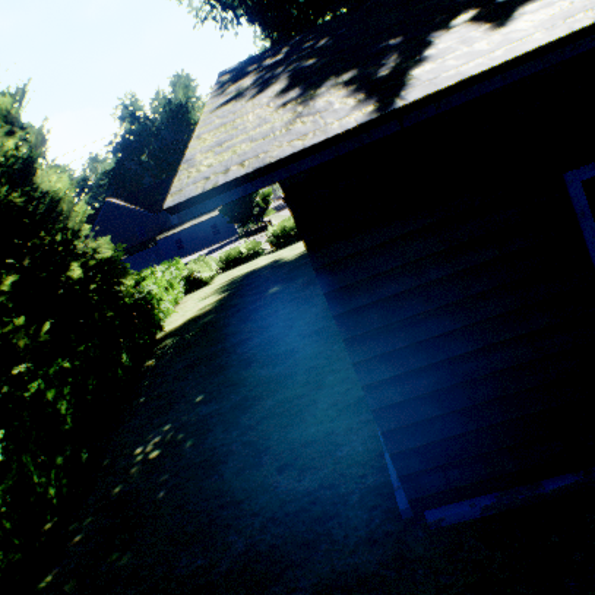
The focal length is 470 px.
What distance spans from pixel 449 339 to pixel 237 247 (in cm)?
2549

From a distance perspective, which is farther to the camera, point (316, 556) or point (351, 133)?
point (316, 556)

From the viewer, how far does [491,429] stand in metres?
4.46

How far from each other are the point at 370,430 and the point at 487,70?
5.06 metres

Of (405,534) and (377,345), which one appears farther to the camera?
(405,534)

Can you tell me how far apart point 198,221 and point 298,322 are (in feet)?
164

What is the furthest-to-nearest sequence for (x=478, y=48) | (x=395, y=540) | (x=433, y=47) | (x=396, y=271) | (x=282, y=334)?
(x=282, y=334) > (x=395, y=540) > (x=396, y=271) > (x=433, y=47) > (x=478, y=48)

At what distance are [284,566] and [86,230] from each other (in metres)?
15.9

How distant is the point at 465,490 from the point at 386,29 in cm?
453

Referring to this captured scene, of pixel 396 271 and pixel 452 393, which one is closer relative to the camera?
pixel 396 271

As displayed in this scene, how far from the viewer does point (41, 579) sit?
6031 millimetres

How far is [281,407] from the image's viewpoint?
8218 mm

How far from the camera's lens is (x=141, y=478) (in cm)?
761

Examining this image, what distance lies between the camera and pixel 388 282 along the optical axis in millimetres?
4145

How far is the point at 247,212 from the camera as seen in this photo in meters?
55.4

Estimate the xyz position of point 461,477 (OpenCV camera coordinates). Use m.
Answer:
(1.44, 1.59, 4.59)

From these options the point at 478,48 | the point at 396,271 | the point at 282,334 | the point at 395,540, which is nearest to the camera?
the point at 478,48

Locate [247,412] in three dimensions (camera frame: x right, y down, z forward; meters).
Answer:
(-0.92, 2.02, 8.48)

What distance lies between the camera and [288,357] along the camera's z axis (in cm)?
1036

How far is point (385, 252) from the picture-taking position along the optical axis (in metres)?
4.08

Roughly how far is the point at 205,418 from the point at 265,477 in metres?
2.79

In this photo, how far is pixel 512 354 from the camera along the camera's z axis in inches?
169

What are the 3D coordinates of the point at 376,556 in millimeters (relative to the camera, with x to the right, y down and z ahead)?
(689, 2344, 4650)
